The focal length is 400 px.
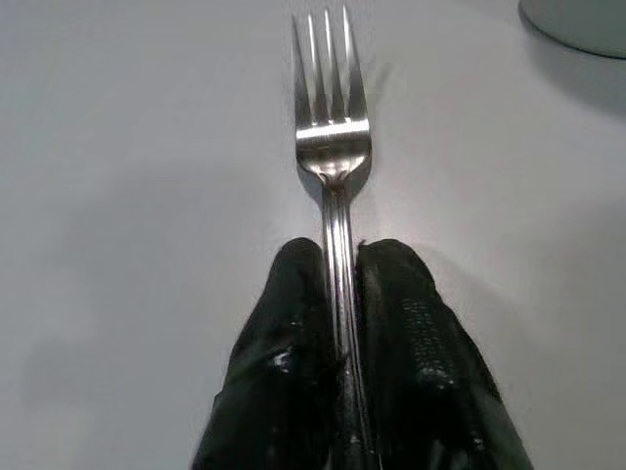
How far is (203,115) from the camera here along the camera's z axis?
153mm

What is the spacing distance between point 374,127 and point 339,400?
89mm

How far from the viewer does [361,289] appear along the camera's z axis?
90mm

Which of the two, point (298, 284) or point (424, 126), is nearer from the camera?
point (298, 284)

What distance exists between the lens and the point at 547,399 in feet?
0.298

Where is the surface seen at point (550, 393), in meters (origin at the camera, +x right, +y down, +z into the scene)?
(0.055, 0.038, 0.092)

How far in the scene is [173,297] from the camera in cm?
11.6

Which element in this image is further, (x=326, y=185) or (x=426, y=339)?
(x=326, y=185)

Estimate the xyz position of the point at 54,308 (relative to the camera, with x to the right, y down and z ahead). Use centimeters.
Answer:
(-7.8, 2.3, 11.9)

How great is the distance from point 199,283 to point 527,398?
90mm

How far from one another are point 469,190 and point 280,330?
0.084m

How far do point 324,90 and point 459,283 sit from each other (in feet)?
0.248

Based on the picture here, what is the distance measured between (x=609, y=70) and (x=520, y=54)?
1.16 inches

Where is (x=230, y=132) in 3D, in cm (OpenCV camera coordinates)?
(-3.0, -3.6, 14.5)

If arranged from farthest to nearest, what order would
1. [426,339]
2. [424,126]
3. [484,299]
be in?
[424,126], [484,299], [426,339]

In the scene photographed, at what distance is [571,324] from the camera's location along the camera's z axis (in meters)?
0.099

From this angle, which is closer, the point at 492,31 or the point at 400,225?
the point at 400,225

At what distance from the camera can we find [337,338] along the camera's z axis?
3.53 inches

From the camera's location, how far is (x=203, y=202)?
0.131m

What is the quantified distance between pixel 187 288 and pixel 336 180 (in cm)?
5.4

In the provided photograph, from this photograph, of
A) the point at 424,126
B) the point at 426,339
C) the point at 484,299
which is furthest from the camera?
the point at 424,126

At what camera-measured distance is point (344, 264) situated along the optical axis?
0.102 meters

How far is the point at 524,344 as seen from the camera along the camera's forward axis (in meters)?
0.098
